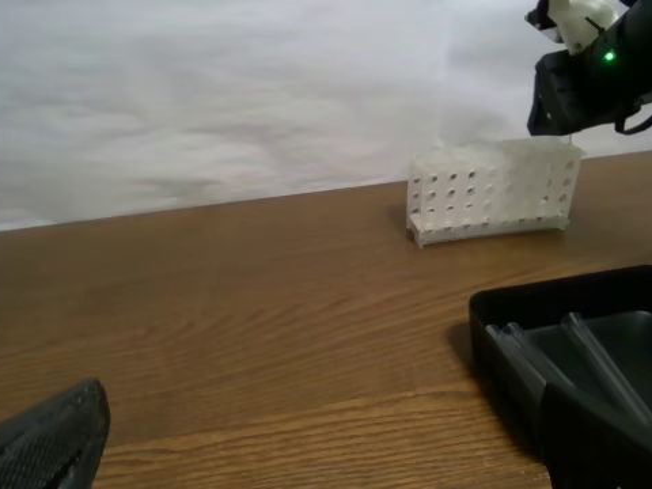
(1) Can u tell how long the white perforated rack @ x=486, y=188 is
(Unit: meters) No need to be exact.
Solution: approximately 0.19 meters
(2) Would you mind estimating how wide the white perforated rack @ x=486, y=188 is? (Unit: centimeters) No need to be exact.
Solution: approximately 10 centimeters
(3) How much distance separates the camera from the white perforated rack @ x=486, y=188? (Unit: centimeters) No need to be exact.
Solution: approximately 47 centimeters
